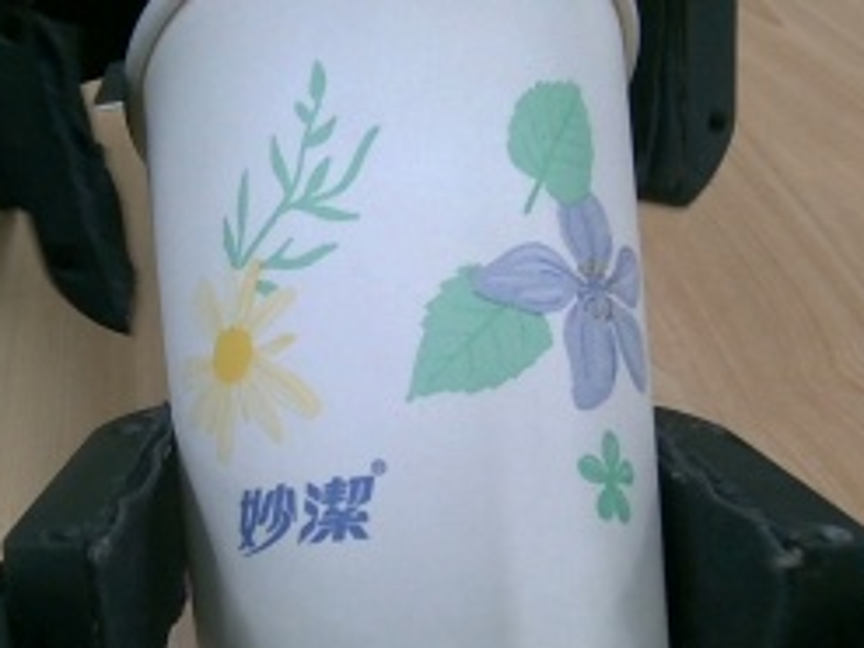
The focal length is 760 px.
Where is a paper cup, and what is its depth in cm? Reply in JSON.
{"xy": [386, 141], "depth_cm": 7.6}
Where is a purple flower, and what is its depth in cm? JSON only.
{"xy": [529, 281], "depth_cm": 7.6}
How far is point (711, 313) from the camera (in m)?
0.26
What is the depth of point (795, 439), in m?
0.22
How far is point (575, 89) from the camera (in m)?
0.08
